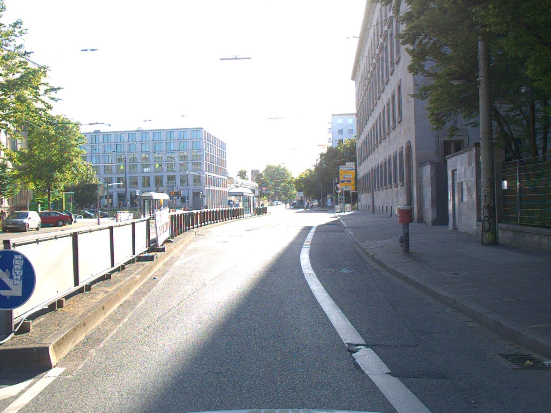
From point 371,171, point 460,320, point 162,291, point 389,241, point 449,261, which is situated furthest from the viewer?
point 371,171

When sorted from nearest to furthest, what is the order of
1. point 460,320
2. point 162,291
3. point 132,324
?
point 132,324 → point 460,320 → point 162,291

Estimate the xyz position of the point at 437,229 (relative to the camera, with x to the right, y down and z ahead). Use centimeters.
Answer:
(694, 93, 2395)

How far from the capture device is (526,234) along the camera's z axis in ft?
50.6

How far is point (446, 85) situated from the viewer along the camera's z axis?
57.3 feet

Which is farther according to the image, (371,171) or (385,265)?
(371,171)

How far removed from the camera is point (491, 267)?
11.2 m

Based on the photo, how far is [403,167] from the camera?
36.7m

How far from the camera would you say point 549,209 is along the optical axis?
49.5 feet

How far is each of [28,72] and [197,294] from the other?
2718cm

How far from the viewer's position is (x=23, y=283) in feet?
18.7

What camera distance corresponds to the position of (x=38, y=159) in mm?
54535

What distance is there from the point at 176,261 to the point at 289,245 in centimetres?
547

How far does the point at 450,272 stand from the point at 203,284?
4.79 metres

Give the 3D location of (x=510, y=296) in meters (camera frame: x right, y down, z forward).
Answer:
(3.43, 1.26, 8.21)

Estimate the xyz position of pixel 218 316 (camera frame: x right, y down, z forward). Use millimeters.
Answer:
(-782, 1436, 7630)

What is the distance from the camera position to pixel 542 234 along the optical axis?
14.4 metres

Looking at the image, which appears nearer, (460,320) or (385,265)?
(460,320)

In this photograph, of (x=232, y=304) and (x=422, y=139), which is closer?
(x=232, y=304)

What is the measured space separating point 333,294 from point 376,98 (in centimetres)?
4606

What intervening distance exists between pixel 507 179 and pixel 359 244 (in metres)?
5.22

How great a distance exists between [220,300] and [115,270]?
334 centimetres

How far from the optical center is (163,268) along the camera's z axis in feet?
42.8
